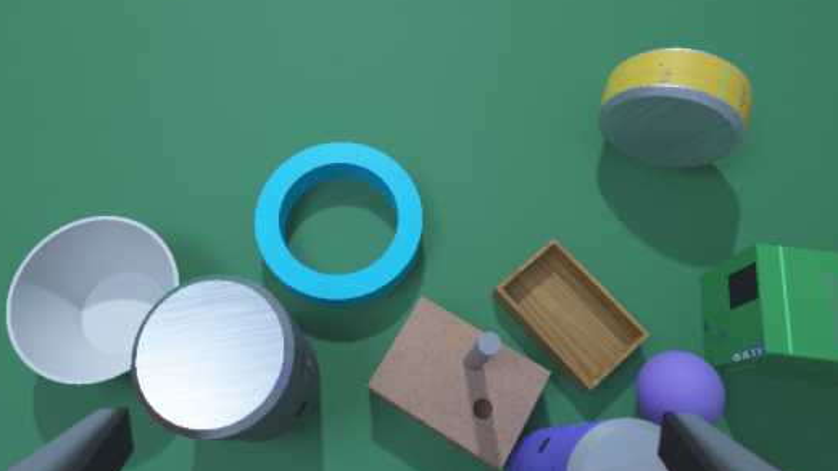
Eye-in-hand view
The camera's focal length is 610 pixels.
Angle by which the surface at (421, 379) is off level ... 0°
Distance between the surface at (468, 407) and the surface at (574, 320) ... 95 mm
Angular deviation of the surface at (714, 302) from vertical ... 0°
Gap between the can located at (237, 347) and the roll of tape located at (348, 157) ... 18 mm
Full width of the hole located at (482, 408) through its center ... 11 mm
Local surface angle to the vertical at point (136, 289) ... 90°
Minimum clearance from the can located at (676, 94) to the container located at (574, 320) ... 81 mm
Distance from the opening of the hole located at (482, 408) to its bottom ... 15 mm
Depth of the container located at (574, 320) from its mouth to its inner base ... 16 mm
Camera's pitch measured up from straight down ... 19°
